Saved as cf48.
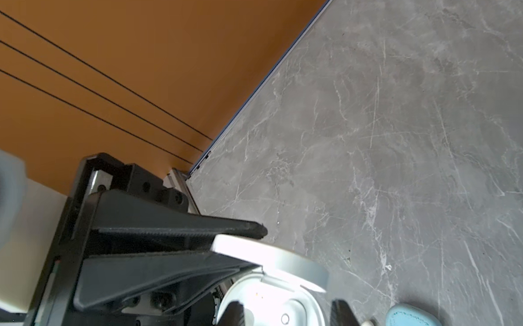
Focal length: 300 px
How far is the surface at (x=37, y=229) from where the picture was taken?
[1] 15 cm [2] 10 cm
[1] 15 cm
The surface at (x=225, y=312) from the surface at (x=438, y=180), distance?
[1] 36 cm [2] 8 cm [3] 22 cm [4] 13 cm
[1] 36 cm
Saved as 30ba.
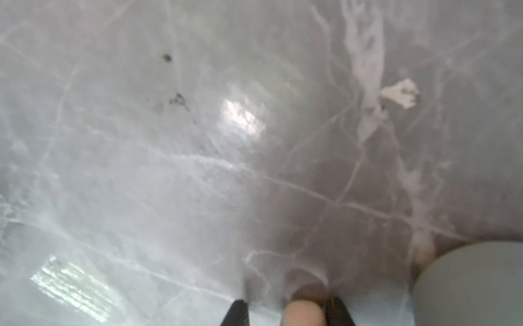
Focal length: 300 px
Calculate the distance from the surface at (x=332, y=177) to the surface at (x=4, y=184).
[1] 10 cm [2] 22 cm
[1] 10 cm
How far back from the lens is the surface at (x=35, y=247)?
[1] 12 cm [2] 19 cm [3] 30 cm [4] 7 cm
[1] 12 cm
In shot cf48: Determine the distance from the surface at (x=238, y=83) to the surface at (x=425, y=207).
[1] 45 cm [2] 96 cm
[1] 45 cm
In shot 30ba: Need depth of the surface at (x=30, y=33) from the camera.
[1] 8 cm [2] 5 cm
[1] 8 cm
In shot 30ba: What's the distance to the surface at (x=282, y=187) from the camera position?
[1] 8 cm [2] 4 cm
[1] 8 cm
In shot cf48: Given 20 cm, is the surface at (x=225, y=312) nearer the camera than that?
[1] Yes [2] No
[1] Yes
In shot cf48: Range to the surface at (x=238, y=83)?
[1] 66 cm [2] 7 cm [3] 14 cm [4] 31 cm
[1] 66 cm
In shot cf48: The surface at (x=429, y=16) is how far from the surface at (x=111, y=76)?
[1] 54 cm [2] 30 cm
[1] 54 cm
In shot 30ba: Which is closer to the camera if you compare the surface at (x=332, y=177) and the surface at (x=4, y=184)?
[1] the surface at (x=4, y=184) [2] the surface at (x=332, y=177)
[2] the surface at (x=332, y=177)
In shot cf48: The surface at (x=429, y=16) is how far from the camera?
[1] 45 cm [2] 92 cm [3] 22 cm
[1] 45 cm
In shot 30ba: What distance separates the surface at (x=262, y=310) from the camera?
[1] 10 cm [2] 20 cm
[1] 10 cm
